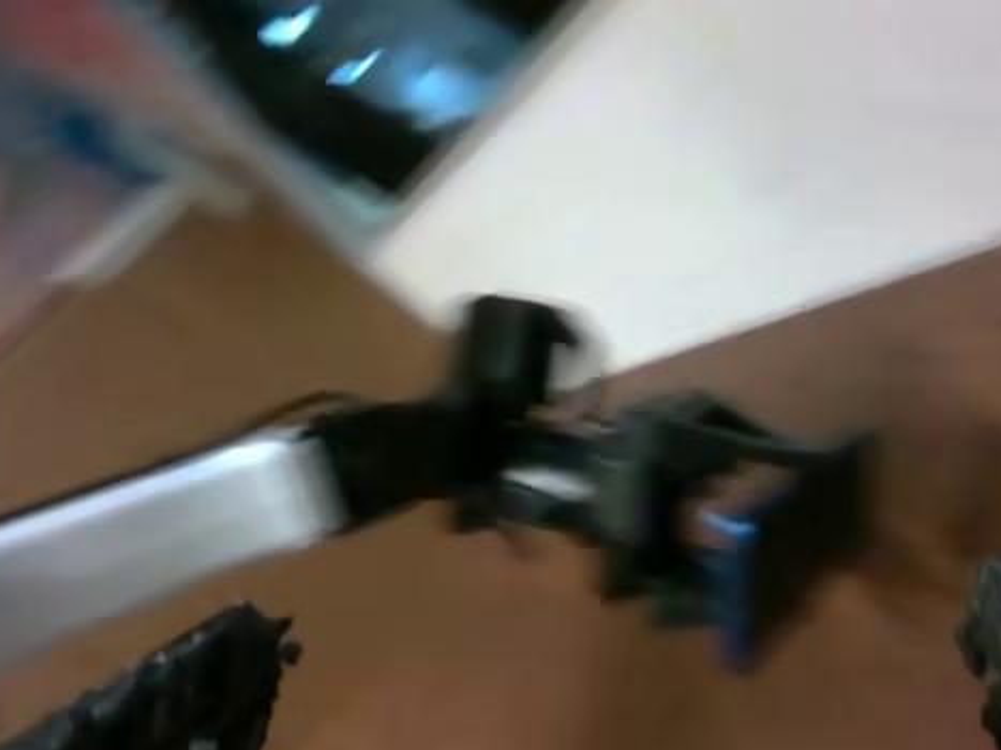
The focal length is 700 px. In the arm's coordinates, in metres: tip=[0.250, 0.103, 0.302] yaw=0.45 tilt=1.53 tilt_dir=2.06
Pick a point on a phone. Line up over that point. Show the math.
Phone: at (725, 562)
Where the gripper would land: below the image
Offset right in the image ≈ -0.039 m
Offset up in the image ≈ 0.139 m
Image right, in the arm's axes = (cos(yaw), sin(yaw)) = (cos(0.45), sin(0.45)) = (0.900, 0.435)
Image up, in the arm's axes = (-sin(yaw), cos(yaw)) = (-0.435, 0.900)
Move = offset right × image right + offset up × image up = -0.039 × (0.900, 0.435) + 0.139 × (-0.435, 0.900) = (-0.096, 0.108) m
Goal = tip + move = (0.250, 0.103) + (-0.096, 0.108) = (0.154, 0.211) m
Distance to move = √((-0.096)² + 0.108²) = 0.144 m
Lined up already (within 0.02 m)? 0.144 ≥ 0.02, so no
